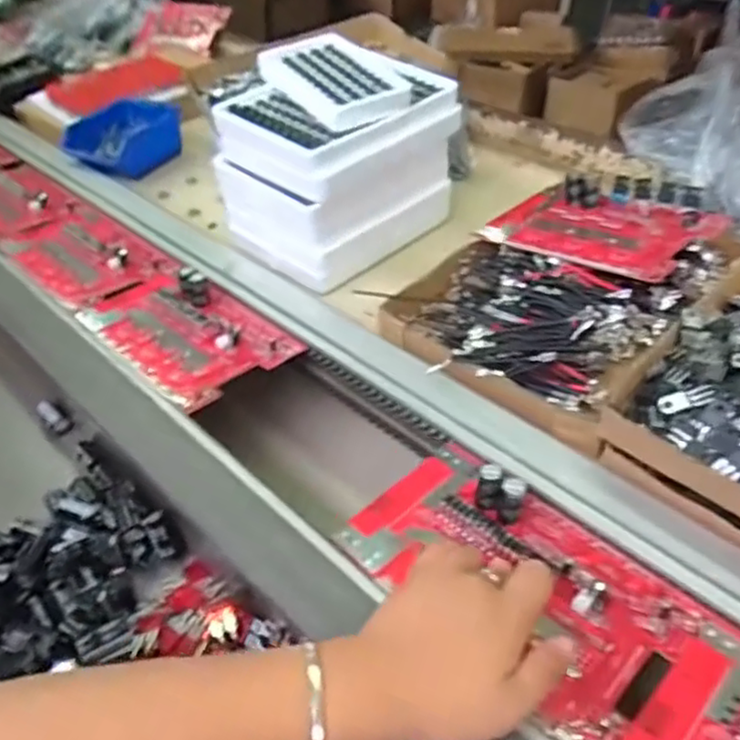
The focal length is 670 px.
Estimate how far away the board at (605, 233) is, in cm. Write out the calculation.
Edge pixels: (480, 234), (729, 222)
Real size ≈ 23.0 cm
Apparent size = √((729 − 480)² + (234 − 222)²) = 249 px
Distance from the camera = focal length × real size ÷ apparent size = 670 × 23.0 ÷ 249 = 61.9 cm
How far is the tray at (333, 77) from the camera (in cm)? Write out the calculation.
Edge pixels: (257, 56), (410, 102)
Real size ≈ 15.8 cm
Apparent size = √((410 − 257)² + (102 − 56)²) = 160 px
Distance from the camera = focal length × real size ÷ apparent size = 670 × 15.8 ÷ 160 = 66.2 cm
